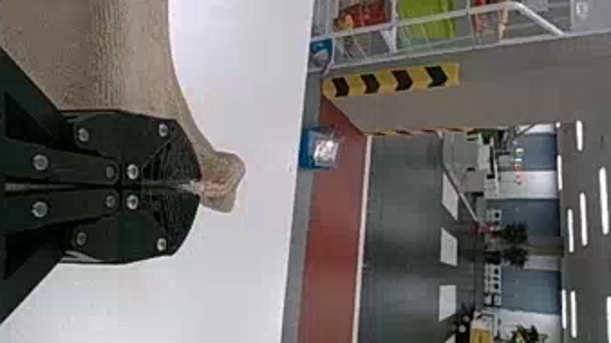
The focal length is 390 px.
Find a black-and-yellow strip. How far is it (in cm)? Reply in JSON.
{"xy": [402, 80], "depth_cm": 220.6}
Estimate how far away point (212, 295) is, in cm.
35.7
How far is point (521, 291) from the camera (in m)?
12.070
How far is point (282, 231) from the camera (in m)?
0.467
